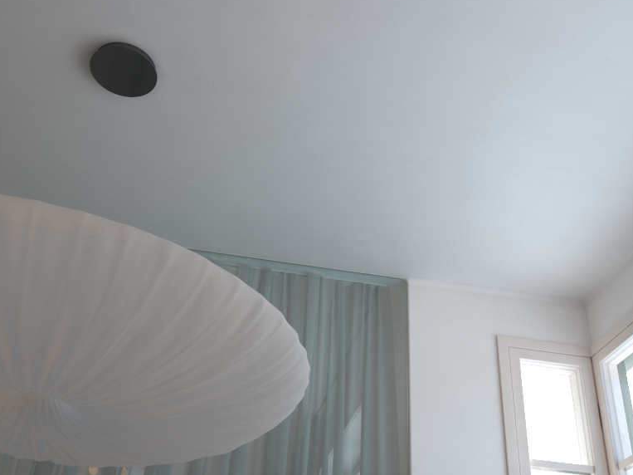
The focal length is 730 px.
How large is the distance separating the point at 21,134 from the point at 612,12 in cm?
225

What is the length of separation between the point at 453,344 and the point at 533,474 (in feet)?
91.9

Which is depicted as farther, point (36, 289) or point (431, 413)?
point (431, 413)

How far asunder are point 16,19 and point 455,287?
7.76 feet

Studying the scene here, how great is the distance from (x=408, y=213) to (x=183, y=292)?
1.91m

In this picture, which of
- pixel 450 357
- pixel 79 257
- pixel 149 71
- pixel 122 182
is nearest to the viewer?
pixel 79 257

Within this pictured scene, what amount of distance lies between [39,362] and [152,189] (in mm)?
1724

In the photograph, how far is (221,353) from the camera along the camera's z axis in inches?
66.0

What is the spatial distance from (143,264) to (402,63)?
1450mm

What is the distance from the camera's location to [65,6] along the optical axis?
247cm

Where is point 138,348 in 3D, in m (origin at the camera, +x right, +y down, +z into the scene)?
(-0.39, 0.24, 1.60)

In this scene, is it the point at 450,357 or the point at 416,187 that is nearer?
the point at 416,187

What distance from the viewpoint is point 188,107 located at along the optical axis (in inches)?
112

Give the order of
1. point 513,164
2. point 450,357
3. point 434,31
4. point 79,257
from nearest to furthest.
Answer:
point 79,257
point 434,31
point 513,164
point 450,357

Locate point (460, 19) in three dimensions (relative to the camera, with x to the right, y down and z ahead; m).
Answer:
(0.47, -0.71, 2.44)

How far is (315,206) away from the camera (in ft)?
10.8

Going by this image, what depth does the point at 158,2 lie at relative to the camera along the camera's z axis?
2.44m

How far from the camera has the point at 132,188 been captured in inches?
129

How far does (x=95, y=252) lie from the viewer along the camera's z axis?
4.75 ft

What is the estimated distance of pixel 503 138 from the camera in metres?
2.89

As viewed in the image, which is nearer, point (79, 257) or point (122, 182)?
point (79, 257)

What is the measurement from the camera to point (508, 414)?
3426 mm

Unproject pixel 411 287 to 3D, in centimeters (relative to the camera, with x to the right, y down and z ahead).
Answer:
(48, 26, 374)
